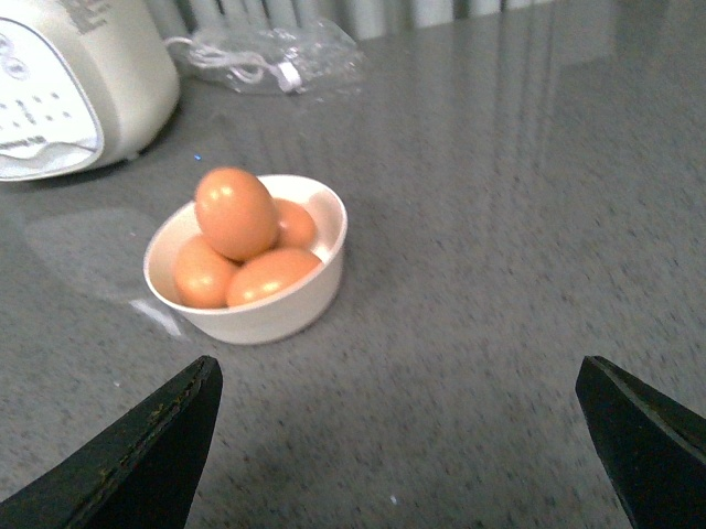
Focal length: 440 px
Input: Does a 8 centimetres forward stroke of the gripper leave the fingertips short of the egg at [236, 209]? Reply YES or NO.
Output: YES
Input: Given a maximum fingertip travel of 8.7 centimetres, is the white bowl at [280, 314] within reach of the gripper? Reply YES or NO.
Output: NO
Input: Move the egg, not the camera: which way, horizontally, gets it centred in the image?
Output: right
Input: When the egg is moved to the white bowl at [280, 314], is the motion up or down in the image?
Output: down
